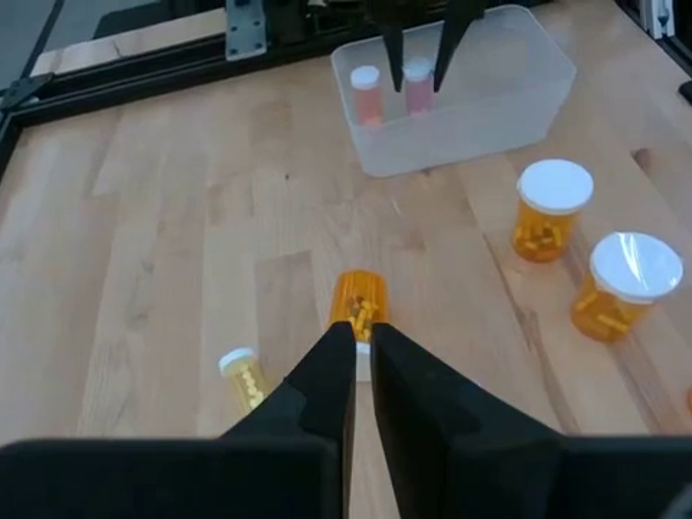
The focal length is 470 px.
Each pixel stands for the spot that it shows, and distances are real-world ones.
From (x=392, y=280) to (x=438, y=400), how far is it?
29.7 centimetres

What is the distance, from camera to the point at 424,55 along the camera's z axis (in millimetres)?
461

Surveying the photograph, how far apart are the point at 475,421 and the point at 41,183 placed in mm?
571

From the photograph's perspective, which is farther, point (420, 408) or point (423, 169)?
point (423, 169)

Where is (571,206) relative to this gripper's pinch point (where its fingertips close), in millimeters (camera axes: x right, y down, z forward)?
(138, -53, 192)

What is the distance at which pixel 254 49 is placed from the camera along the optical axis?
0.542 metres

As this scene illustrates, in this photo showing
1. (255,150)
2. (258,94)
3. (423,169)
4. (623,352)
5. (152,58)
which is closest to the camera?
(623,352)

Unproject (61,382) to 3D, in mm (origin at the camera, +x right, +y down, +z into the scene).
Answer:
(-224, 97, 351)

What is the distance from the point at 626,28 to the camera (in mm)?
502

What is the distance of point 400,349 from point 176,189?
0.421 meters

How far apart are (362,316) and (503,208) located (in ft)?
0.522

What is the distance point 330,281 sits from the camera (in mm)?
372

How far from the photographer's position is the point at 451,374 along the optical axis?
0.079 meters

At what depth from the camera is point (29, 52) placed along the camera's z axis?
8.175 ft

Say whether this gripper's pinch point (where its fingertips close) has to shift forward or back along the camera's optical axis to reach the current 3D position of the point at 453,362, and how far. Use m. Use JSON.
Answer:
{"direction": "forward", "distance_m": 0.211}

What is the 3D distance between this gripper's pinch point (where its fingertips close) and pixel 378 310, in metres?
0.219

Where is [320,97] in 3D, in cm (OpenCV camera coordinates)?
(-2.8, -17.7, 51.0)

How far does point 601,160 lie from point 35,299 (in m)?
0.510

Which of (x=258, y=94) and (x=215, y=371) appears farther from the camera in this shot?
(x=258, y=94)

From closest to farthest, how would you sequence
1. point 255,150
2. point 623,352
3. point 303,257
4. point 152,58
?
point 623,352 < point 303,257 < point 255,150 < point 152,58

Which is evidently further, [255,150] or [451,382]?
[255,150]

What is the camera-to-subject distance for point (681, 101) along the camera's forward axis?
43.1 centimetres

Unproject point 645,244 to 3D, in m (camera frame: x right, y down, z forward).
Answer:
(0.172, -0.009, 0.277)

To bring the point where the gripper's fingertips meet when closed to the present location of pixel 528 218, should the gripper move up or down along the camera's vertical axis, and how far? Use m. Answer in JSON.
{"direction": "up", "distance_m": 0.048}

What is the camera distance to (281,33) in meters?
0.544

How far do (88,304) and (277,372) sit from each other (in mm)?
188

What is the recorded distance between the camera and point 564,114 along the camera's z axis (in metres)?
0.441
